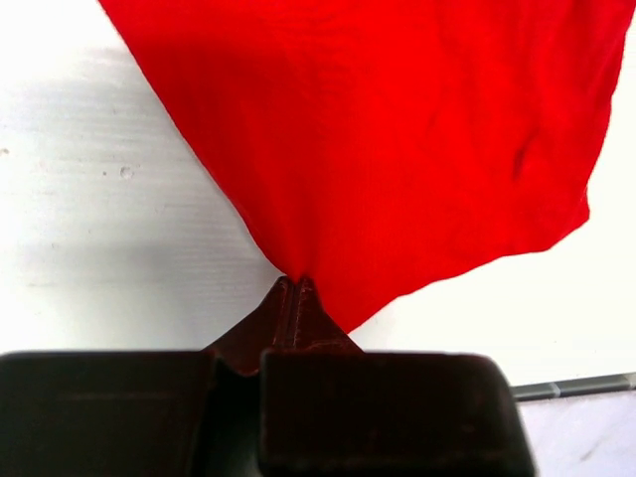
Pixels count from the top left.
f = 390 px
Question: What's the depth of the spot at (294, 325) in this frame? Give it in centimeters. Answer in a sentence.
Answer: The depth of the spot at (294, 325) is 9.6 centimeters.

Question: What's the depth of the spot at (28, 317) in this frame? Give it in centimeters. Answer in a sentence.
Answer: The depth of the spot at (28, 317) is 14.5 centimeters.

Question: What's the depth of the spot at (220, 77) in this frame? Give it in centimeters. Answer in a sentence.
Answer: The depth of the spot at (220, 77) is 11.8 centimeters.

Question: What's the depth of the spot at (388, 250) in this frame? Give it in centimeters. Answer in a sentence.
Answer: The depth of the spot at (388, 250) is 16.2 centimeters.

Question: What's the depth of the spot at (584, 168) in this frame? Give it in centimeters. Answer in a sentence.
Answer: The depth of the spot at (584, 168) is 16.2 centimeters.

Question: What's the depth of the spot at (15, 113) in this frame? Give it in centimeters. Answer in a sentence.
Answer: The depth of the spot at (15, 113) is 11.1 centimeters.

Question: Length of the straight line joining the spot at (388, 250) and the spot at (584, 168)? Give it in centimeters. Answer in a sentence.
Answer: Measured in 3D, the distance from the spot at (388, 250) to the spot at (584, 168) is 9.0 centimeters.

Question: How far away from the viewer does the spot at (319, 341) sit? Give it in centimeters. Answer in a sentence.
Answer: The depth at the spot at (319, 341) is 8.5 centimeters.

